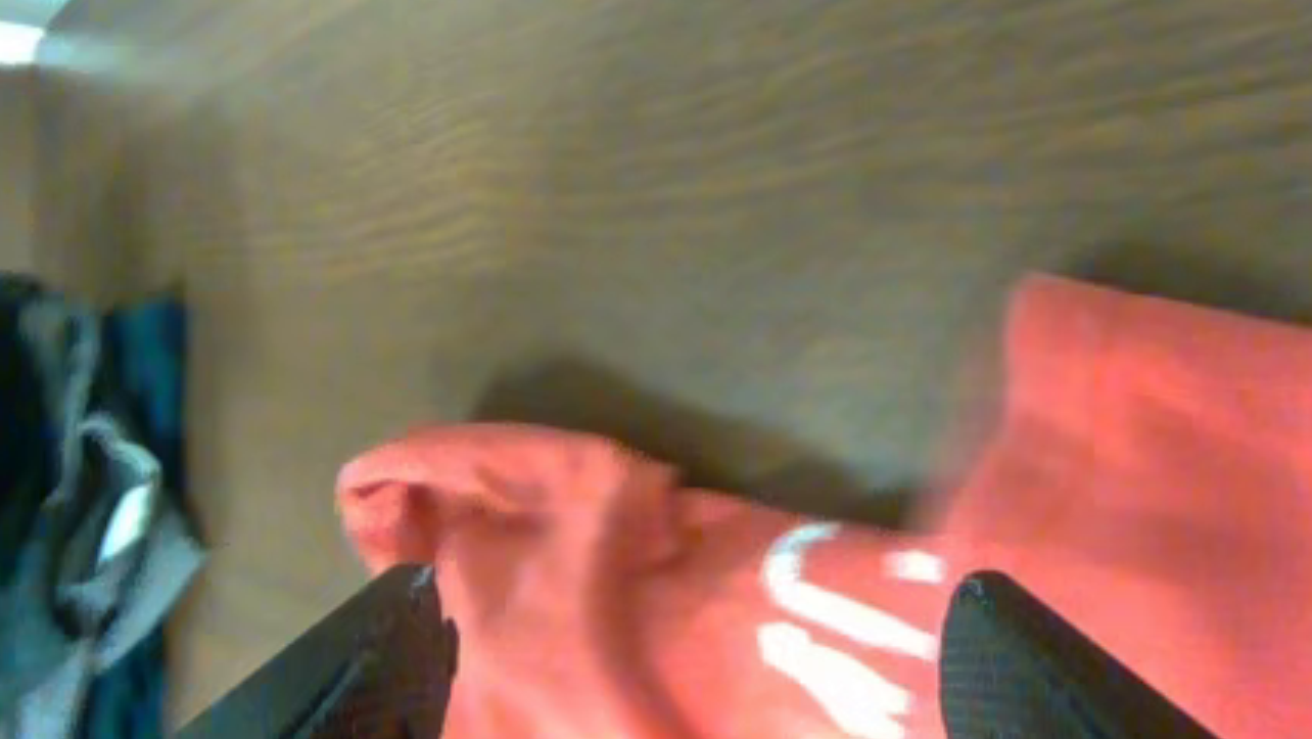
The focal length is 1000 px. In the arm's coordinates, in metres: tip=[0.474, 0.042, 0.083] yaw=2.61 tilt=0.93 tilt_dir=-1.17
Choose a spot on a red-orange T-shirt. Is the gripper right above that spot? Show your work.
Red-orange T-shirt: at (1193, 532)
Where the gripper would land: (1057, 520)
Error right in the image ≈ 0.018 m
Error up in the image ≈ 0.000 m
Image right, in the arm's axes = (cos(yaw), sin(yaw)) = (cos(2.61), sin(2.61)) = (-0.862, 0.507)
Image up, in the arm's axes = (-sin(yaw), cos(yaw)) = (-0.507, -0.862)
Move = error right * image right + error up * image up = 0.018 * (-0.862, 0.507) + 0.000 * (-0.507, -0.862) = (-0.016, 0.009) m
Goal = tip + move = (0.474, 0.042) + (-0.016, 0.009) = (0.458, 0.051) m
Length of the move = sqrt((-0.016)^2 + 0.009^2) = 0.018 m
Lined up (within 0.02 m)? 0.018 < 0.02, so yes
